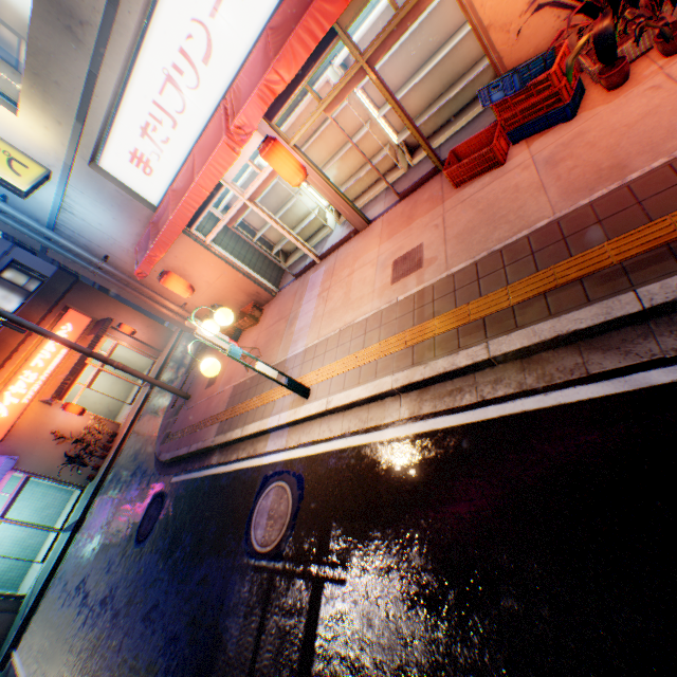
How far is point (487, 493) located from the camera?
3.29 metres

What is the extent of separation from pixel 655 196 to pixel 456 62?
17.8 ft

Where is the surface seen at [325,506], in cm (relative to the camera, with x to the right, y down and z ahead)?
(-19, 235, 475)

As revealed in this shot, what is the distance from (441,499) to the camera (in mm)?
3586

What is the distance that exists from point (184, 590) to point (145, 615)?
1488 mm

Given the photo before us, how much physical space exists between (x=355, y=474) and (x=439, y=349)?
2.04 m

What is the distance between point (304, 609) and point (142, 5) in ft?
29.8

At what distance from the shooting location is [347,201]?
7.73 m

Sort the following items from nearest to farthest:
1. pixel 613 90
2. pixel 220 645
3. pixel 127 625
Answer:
pixel 613 90, pixel 220 645, pixel 127 625

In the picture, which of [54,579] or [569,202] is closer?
[569,202]

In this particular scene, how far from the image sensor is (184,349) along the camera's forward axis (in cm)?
1770

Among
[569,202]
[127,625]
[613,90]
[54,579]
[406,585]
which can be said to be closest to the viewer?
[406,585]

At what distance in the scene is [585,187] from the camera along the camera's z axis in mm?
4059

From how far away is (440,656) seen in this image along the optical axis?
114 inches

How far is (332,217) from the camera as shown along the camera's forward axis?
9977mm

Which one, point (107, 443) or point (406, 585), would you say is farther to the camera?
point (107, 443)

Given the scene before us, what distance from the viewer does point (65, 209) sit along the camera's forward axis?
8.93 m

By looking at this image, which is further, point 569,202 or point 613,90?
point 613,90

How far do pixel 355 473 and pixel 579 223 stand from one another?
4.11 m

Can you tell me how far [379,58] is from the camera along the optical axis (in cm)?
562

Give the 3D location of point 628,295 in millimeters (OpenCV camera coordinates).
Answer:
(2640, -390, 3078)

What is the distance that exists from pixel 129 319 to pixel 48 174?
1384 centimetres

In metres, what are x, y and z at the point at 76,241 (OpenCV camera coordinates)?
(-7.58, -2.80, 9.80)
